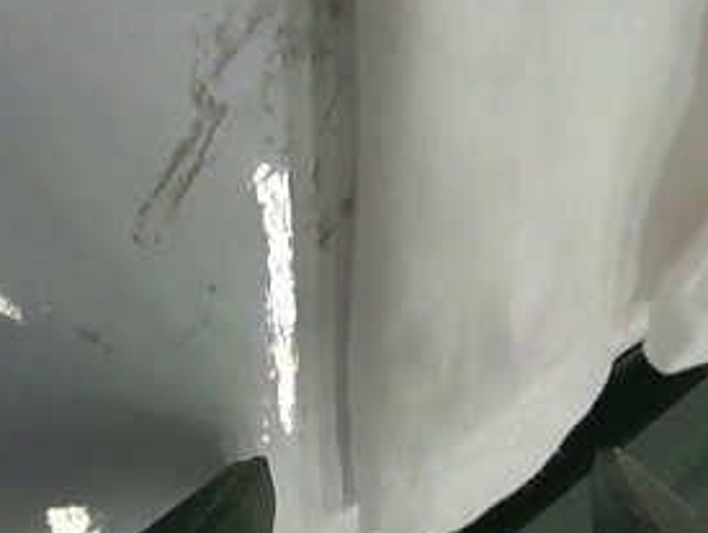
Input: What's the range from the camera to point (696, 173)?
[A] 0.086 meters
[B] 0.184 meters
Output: B
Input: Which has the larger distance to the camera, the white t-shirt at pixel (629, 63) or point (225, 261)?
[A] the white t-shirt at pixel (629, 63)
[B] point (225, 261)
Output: A
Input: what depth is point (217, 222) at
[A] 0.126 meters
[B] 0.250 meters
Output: A
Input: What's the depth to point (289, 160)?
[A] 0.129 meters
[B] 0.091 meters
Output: A
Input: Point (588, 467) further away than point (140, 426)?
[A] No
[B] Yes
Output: B
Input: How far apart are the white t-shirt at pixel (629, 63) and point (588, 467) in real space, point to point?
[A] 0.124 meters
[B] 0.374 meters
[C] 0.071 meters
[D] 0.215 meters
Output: A
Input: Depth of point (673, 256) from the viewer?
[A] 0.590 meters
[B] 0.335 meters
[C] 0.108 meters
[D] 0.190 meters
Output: D
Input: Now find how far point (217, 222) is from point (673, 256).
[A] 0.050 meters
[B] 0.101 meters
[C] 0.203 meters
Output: B
